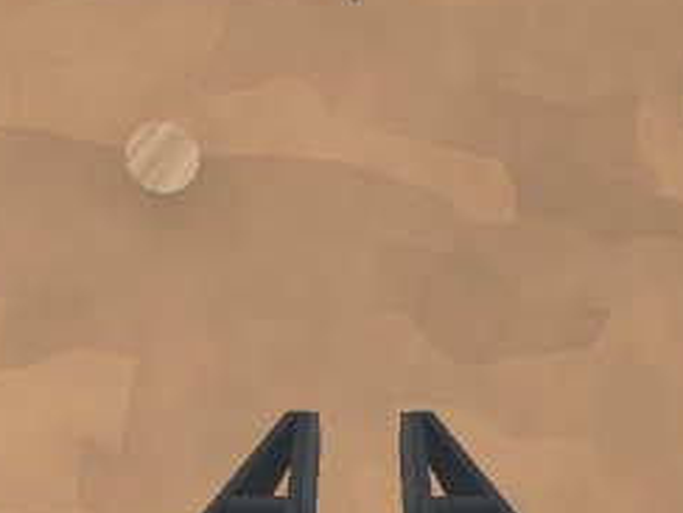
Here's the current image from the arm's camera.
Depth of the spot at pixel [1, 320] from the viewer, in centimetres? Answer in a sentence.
The distance between the lens and the spot at pixel [1, 320] is 33.5 centimetres.

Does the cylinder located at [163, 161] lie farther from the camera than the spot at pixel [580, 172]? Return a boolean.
False

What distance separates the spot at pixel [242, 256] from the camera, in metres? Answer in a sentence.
The camera is separated from the spot at pixel [242, 256] by 0.357 metres.

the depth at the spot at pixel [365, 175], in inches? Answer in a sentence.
The camera sees the spot at pixel [365, 175] at a depth of 14.6 inches.

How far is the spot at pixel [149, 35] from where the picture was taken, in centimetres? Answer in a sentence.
The depth of the spot at pixel [149, 35] is 35.5 centimetres.

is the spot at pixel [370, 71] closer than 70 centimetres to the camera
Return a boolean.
True

